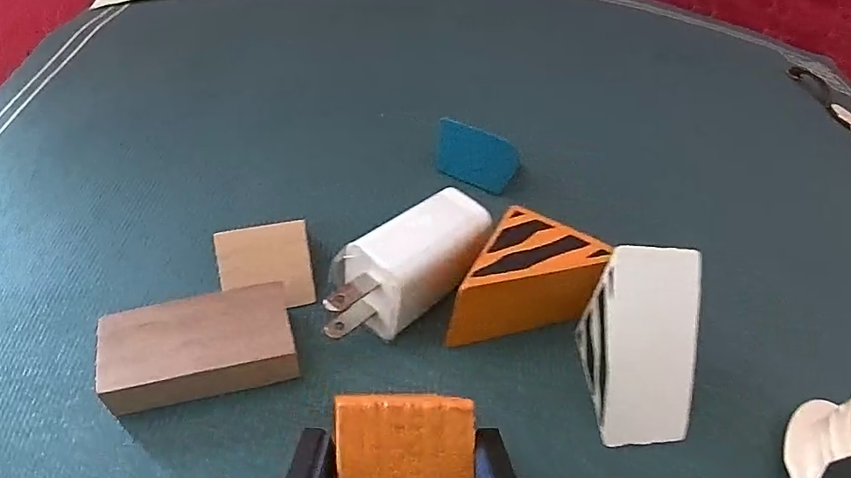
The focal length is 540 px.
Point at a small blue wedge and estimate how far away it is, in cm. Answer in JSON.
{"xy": [478, 155], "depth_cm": 20.3}
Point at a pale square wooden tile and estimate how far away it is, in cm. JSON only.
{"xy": [265, 263], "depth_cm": 16.4}
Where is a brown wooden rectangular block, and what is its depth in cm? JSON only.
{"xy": [198, 346], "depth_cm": 14.1}
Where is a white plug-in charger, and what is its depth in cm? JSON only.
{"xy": [412, 267], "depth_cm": 14.5}
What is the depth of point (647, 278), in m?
0.140
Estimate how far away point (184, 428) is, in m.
0.139
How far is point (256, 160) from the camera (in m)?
0.217
